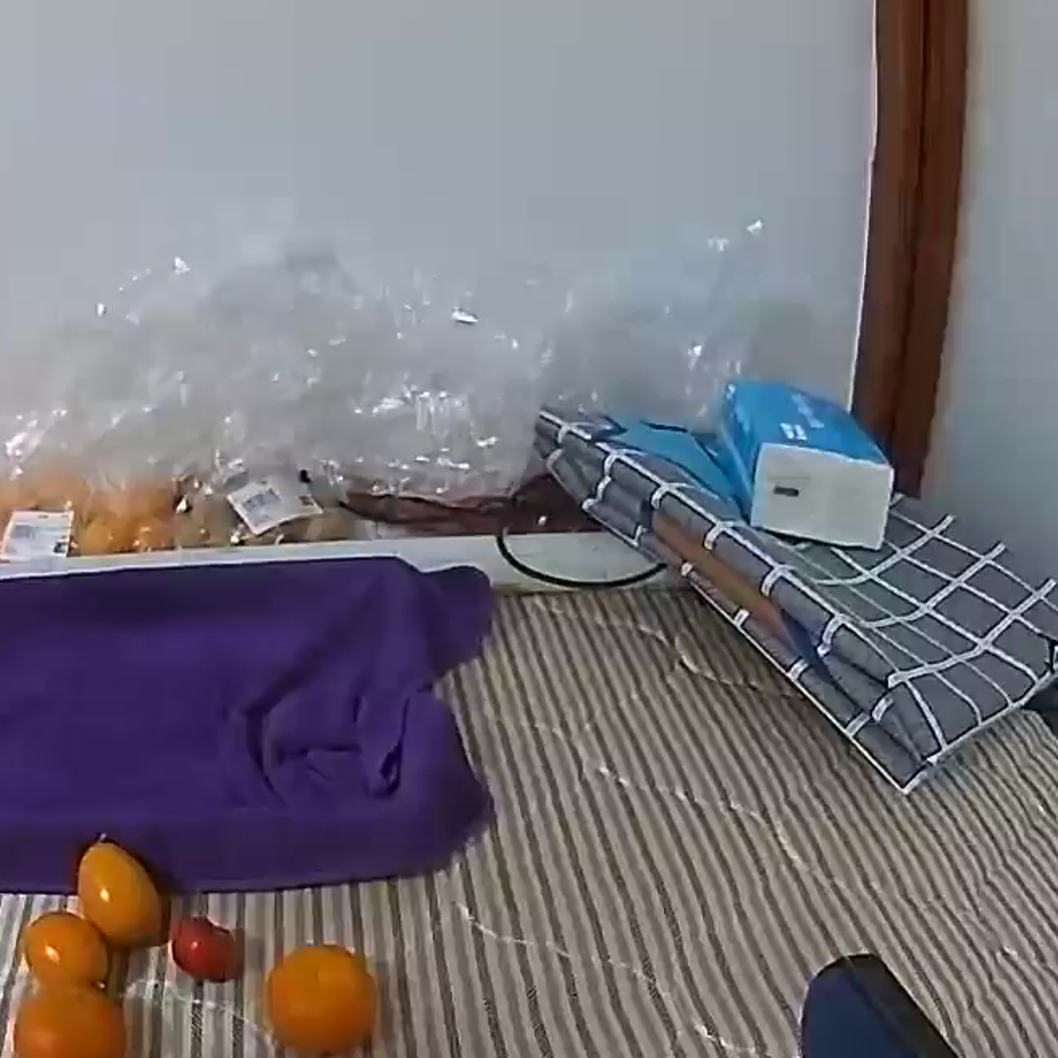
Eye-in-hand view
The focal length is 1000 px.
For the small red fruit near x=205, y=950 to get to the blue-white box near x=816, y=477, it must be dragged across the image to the right.
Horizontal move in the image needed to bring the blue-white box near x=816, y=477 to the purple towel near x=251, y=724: left.
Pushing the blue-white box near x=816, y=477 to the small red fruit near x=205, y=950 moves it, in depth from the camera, closer
